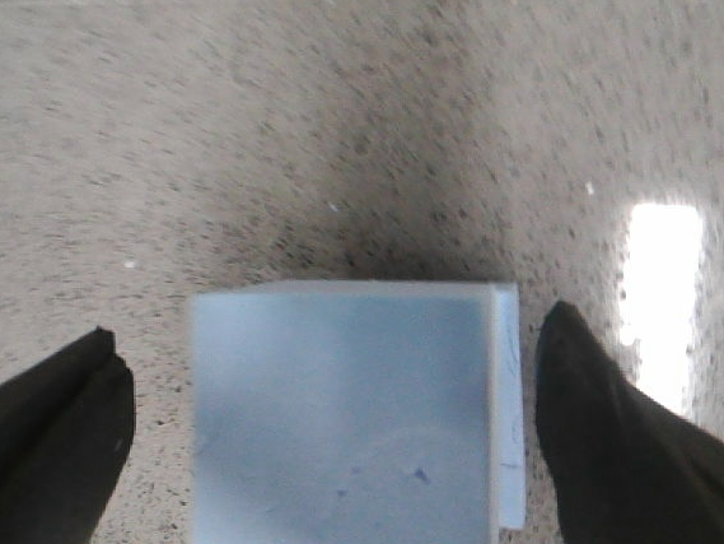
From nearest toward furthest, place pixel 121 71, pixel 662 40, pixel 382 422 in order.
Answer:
1. pixel 382 422
2. pixel 662 40
3. pixel 121 71

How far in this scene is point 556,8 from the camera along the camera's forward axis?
0.214 m

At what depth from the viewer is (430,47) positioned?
22.6cm

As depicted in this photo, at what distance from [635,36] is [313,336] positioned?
6.45 inches

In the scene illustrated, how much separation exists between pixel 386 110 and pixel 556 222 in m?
0.074

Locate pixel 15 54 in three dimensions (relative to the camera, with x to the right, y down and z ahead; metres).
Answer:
(-0.154, -0.097, 0.272)

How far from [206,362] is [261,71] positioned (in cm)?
15.6

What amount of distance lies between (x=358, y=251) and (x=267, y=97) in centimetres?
7.1

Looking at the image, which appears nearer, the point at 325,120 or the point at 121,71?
the point at 325,120

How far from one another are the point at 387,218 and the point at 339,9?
0.082 meters

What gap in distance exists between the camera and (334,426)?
11.5 cm

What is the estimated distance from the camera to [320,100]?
23.7 cm

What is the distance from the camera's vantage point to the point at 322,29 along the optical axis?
23.6 centimetres

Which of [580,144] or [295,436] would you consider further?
[580,144]

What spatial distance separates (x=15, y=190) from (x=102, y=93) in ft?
0.195

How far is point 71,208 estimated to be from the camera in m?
0.266

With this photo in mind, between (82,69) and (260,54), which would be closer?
(260,54)

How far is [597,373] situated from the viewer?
0.090 metres

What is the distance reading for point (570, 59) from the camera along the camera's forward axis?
21.4cm

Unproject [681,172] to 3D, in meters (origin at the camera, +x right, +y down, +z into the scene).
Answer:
(0.104, -0.033, 0.206)

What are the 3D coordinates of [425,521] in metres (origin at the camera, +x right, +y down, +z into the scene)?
(0.011, 0.043, 0.112)

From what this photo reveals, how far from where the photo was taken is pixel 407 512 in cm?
11.2

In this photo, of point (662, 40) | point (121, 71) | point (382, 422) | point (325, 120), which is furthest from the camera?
point (121, 71)
